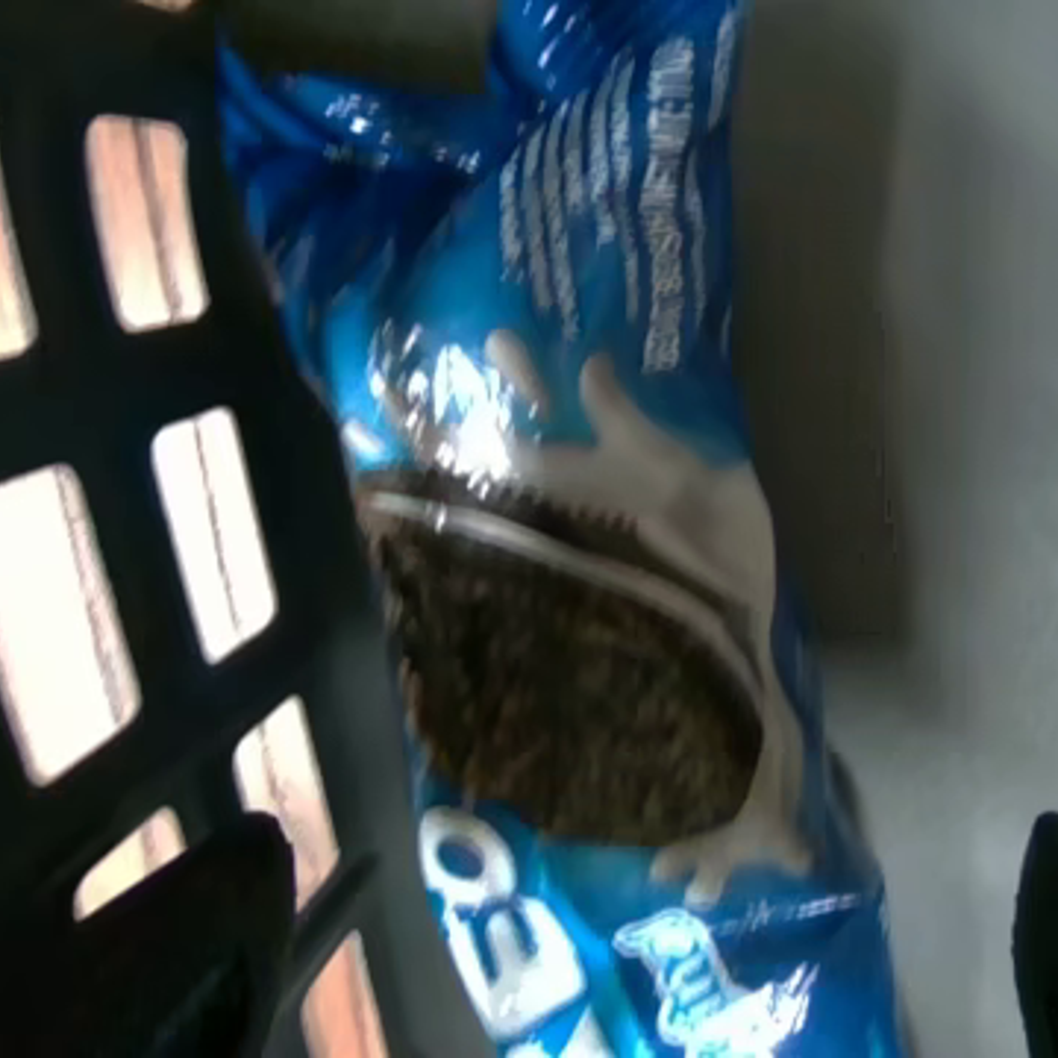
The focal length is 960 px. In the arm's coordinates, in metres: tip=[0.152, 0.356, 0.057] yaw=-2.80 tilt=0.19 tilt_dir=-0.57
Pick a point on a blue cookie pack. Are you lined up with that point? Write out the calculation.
Blue cookie pack: at (492, 230)
Where the gripper would land: (642, 819)
Error right in the picture ≈ -0.018 m
Error up in the picture ≈ 0.060 m
Picture right, in the arm's axes = (cos(yaw), sin(yaw)) = (cos(-2.80), sin(-2.80)) = (-0.942, -0.335)
Picture up, in the arm's axes = (-sin(yaw), cos(yaw)) = (0.335, -0.942)
Move = error right * picture right + error up * picture up = -0.018 * (-0.942, -0.335) + 0.060 * (0.335, -0.942) = (0.037, -0.050) m
Goal = tip + move = (0.152, 0.356) + (0.037, -0.050) = (0.189, 0.306) m
Distance to move = sqrt(0.037^2 + (-0.050)^2) = 0.062 m
Lined up (within 0.02 m)? 0.062 >= 0.02, so no
